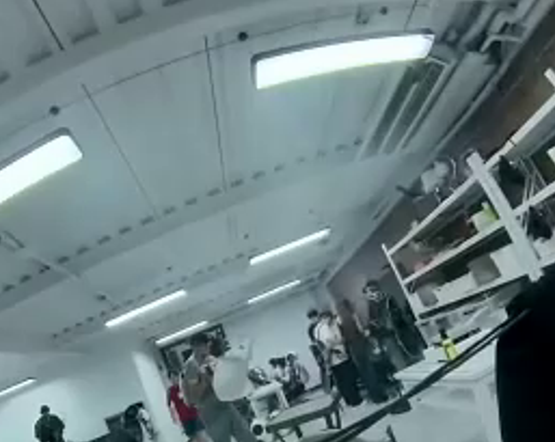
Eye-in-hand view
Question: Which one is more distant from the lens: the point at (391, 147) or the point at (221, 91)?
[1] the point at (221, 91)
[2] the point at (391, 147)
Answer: [2] the point at (391, 147)

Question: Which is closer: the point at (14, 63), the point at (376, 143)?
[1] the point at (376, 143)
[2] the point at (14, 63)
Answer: [2] the point at (14, 63)

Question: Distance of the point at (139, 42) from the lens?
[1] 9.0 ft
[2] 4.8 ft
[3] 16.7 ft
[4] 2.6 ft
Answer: [2] 4.8 ft

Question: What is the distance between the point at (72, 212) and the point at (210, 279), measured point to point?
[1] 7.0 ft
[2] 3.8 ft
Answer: [1] 7.0 ft

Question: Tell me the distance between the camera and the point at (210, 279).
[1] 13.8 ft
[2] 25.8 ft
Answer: [1] 13.8 ft

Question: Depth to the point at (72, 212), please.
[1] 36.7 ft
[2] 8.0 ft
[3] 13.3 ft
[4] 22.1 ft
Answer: [2] 8.0 ft

